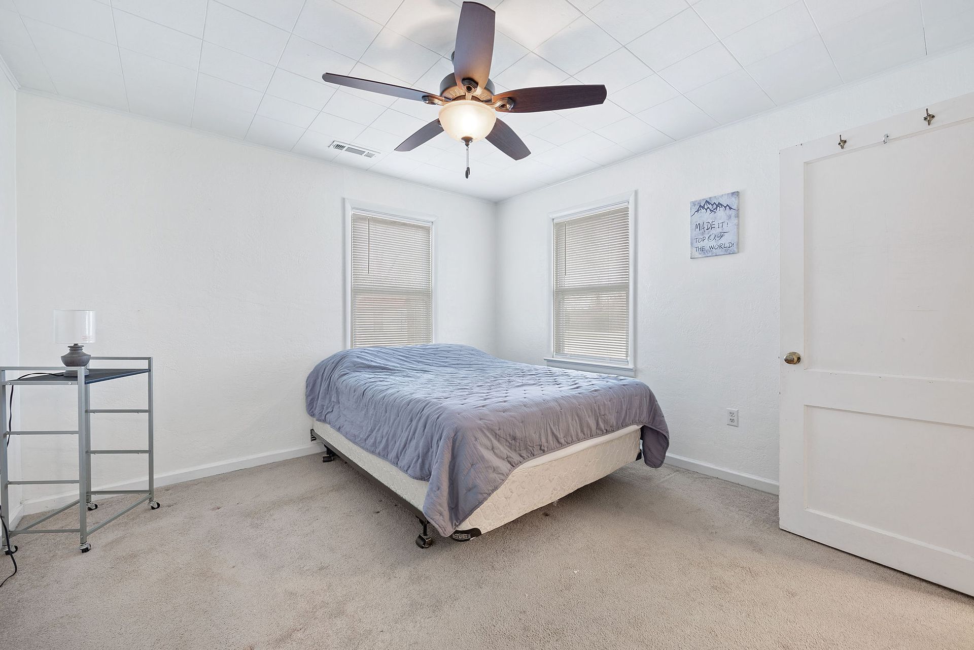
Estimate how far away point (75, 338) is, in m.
2.070
